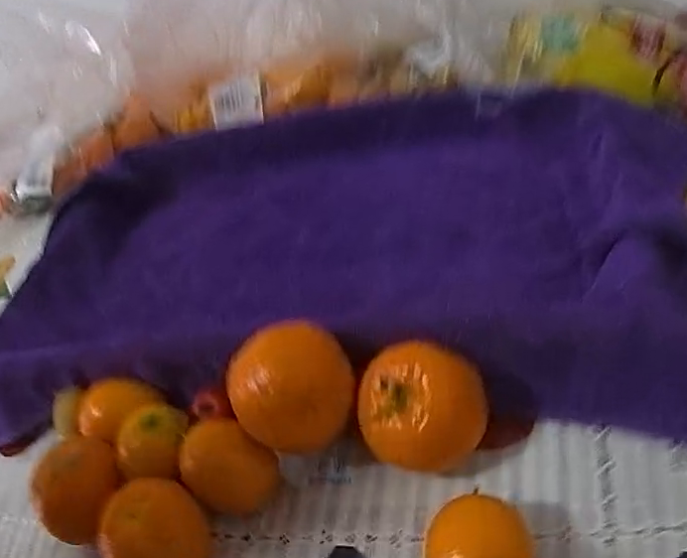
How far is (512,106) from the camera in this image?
341mm

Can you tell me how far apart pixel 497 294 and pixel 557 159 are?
0.375 ft

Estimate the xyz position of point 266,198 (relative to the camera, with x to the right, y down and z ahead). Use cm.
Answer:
(-4.9, -5.1, 38.2)

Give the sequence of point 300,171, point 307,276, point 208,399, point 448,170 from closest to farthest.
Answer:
point 208,399
point 307,276
point 448,170
point 300,171

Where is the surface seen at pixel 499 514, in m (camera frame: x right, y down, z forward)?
(0.042, 0.064, 0.155)

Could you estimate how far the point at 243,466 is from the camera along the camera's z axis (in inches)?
7.78

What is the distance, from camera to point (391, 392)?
0.187 metres

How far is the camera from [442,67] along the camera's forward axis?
40.4 centimetres

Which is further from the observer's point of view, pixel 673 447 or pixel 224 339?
pixel 224 339

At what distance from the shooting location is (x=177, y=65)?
17.16 inches

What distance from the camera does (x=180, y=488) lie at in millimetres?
197

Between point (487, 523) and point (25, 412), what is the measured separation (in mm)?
234

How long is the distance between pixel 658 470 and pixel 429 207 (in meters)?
0.191

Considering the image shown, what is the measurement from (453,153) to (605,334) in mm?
203

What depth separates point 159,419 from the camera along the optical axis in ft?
0.706

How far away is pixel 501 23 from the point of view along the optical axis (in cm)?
39.3

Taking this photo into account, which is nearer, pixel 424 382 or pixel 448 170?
pixel 424 382

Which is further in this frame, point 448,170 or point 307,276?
point 448,170

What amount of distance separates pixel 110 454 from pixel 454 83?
12.11 inches

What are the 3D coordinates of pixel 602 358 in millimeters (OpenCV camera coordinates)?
(84, 25, 187)

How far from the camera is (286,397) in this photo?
0.625 ft

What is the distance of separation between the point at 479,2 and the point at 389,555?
1.191 ft

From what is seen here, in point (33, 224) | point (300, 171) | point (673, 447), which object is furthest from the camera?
point (33, 224)
